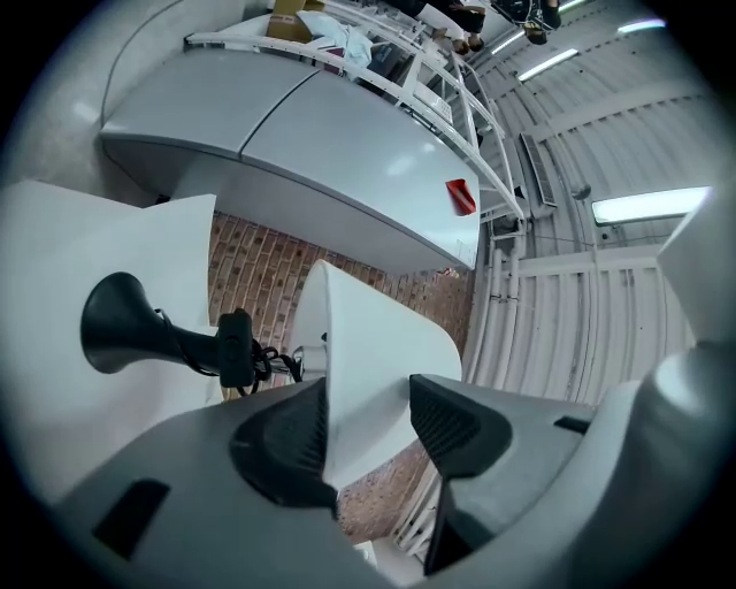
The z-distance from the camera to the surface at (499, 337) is 52.4 inches.
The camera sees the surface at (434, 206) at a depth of 21.1 inches.
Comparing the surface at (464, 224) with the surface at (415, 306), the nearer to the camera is the surface at (464, 224).
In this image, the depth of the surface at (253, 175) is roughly 14.7 inches.
